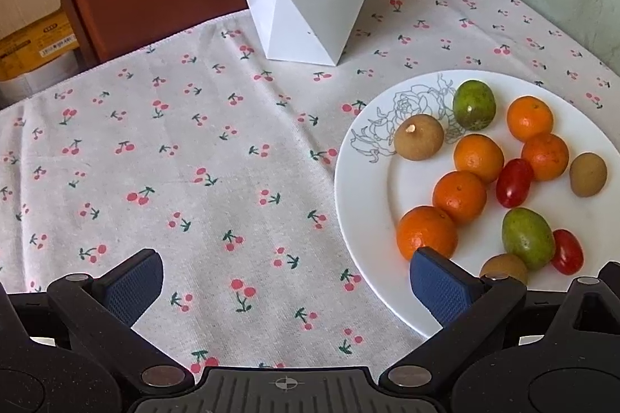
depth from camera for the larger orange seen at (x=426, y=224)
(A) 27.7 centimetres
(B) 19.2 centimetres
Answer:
(B) 19.2 centimetres
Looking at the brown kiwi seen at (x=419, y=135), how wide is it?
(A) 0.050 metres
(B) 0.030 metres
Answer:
(B) 0.030 metres
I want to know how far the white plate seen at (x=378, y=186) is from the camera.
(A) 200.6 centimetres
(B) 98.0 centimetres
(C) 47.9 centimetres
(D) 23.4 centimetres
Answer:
(D) 23.4 centimetres
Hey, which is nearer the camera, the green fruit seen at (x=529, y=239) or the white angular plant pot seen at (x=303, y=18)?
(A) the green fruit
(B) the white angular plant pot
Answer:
(A) the green fruit
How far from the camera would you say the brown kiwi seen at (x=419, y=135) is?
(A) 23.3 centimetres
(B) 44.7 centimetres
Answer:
(A) 23.3 centimetres
